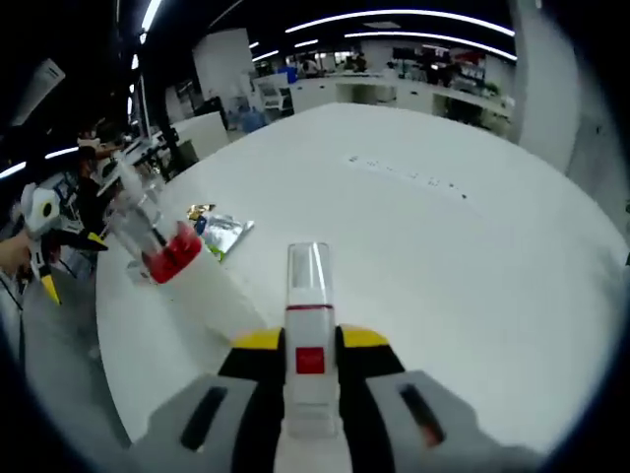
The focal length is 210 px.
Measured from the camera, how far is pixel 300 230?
272 millimetres

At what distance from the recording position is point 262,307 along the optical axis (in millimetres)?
200

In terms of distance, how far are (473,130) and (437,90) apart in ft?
5.690

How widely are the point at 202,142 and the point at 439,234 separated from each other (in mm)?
2068

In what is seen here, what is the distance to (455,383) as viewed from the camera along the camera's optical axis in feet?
0.362

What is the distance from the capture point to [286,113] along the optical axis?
9.900ft

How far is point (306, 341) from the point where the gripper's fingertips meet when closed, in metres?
0.036

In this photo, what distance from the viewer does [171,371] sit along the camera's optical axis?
0.487 feet

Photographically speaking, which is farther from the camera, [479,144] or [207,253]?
[479,144]

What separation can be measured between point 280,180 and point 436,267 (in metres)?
0.299

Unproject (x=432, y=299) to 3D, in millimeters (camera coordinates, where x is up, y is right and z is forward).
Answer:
(-64, 119, 175)

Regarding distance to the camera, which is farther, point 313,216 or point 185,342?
point 313,216

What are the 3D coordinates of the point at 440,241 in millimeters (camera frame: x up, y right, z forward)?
(-8, 158, 221)

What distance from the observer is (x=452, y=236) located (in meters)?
0.222

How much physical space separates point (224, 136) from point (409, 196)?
2.061 meters

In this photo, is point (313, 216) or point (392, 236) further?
point (313, 216)

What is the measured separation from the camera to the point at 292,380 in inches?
3.43

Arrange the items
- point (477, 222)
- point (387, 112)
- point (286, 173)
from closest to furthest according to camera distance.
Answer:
point (477, 222), point (286, 173), point (387, 112)

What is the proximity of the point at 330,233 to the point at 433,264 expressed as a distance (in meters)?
0.133

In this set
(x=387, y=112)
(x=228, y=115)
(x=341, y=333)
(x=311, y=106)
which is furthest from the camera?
(x=228, y=115)

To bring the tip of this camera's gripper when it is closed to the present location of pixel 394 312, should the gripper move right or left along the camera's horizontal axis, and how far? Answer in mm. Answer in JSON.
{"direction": "right", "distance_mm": 65}

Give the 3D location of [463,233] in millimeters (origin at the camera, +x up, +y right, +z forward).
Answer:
(3, 200, 223)

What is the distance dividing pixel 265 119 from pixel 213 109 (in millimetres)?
1590

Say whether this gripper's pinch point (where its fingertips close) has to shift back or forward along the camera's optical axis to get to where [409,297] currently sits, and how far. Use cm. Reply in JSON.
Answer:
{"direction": "forward", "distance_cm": 5.5}

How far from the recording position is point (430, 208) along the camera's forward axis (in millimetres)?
264

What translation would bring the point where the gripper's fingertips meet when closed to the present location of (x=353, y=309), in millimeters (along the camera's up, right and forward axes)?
(-16, 27, 57)

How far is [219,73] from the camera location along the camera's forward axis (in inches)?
120.91
